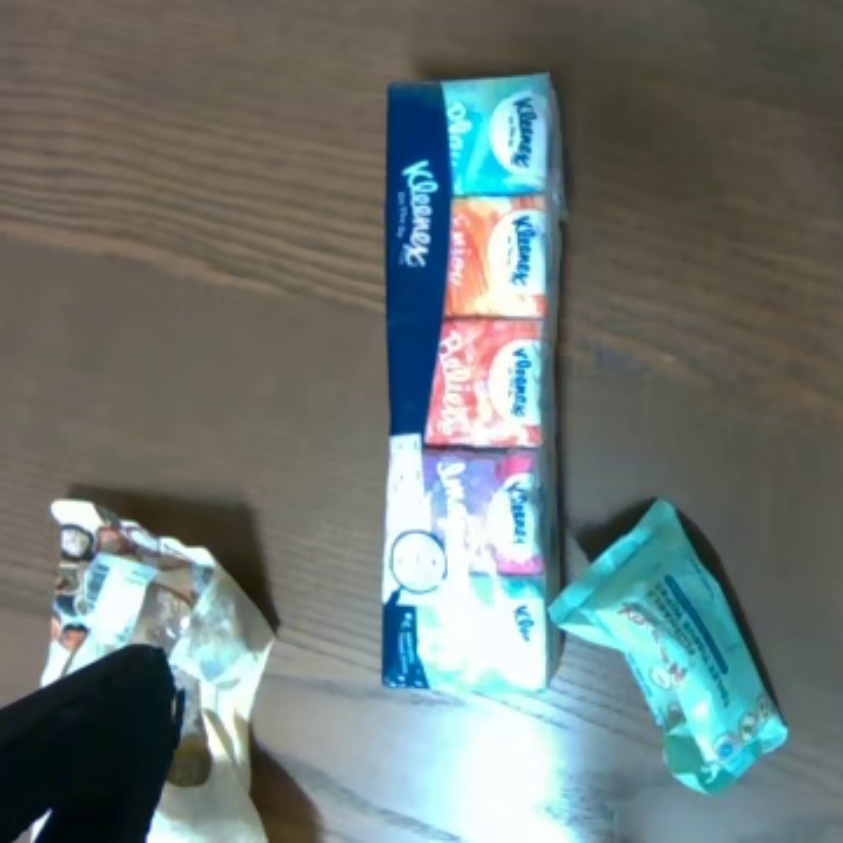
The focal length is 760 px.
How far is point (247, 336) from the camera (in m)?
0.395
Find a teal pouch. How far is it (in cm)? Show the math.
Pixel: (642, 607)
Edges: (605, 553), (760, 753)
Size in the image = √((760 − 605)² + (753 − 553)²) = 253 px
Physical size ≈ 11.8 cm
Depth = focal length × physical size / size in the image = 760 × 11.8 / 253 = 35.4 cm
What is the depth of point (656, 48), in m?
0.382
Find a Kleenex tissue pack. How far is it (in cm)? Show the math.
Pixel: (471, 141)
Edges: (469, 686), (473, 80)
Size in the image = √((473 − 469)² + (686 − 80)²) = 606 px
Physical size ≈ 26.4 cm
Depth = focal length × physical size / size in the image = 760 × 26.4 / 606 = 33.1 cm
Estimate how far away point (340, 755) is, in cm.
39.0
